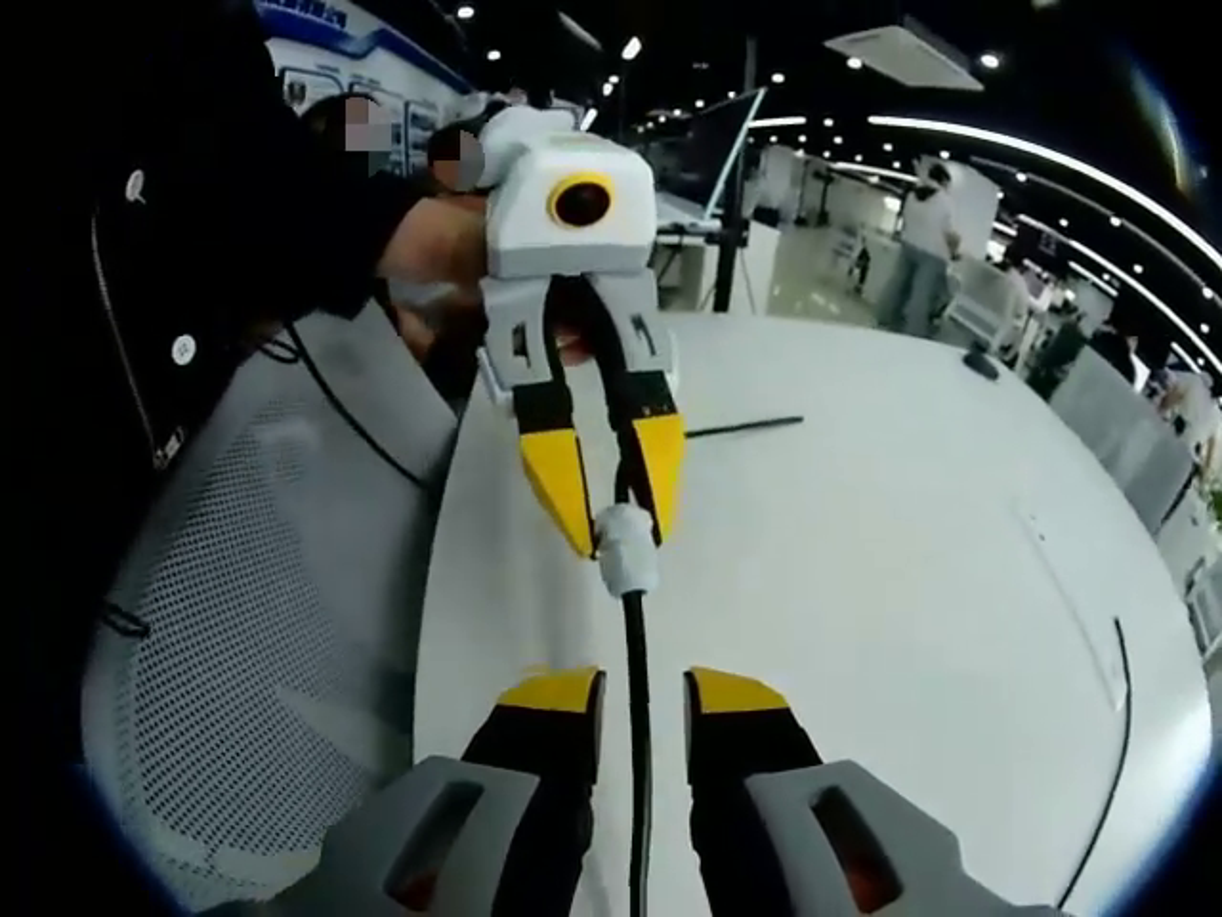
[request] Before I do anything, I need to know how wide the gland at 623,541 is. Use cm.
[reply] ~2.1 centimetres
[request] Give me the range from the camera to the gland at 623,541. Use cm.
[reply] ~13.6 centimetres
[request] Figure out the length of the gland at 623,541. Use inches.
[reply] ~1.3 inches
